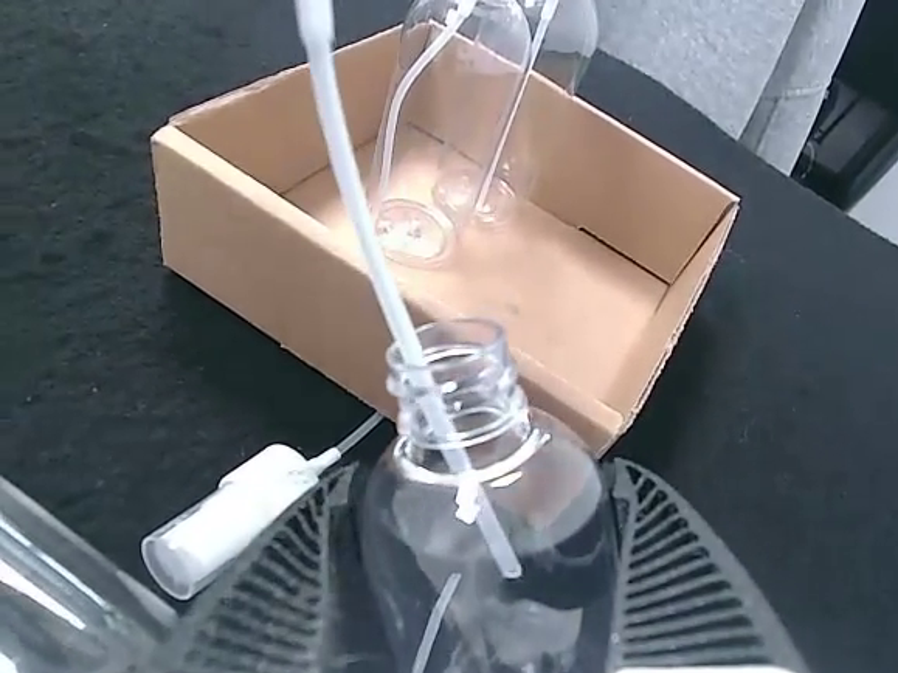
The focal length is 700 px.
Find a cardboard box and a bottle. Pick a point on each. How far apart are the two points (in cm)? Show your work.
Cardboard box: at (594, 275), depth ≈ 30.4 cm
Bottle: at (501, 658), depth ≈ 9.9 cm
Difference in the image plane ≈ 9.1 cm
Depth difference = 30.4 - 9.9 = 20.5 cm
Total distance = sqrt(difference in the image plane^2 + depth difference^2) = sqrt(9.1^2 + 20.5^2) = 22.4 cm
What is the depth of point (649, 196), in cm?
29.4
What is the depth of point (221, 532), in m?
0.173
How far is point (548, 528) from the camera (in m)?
0.101
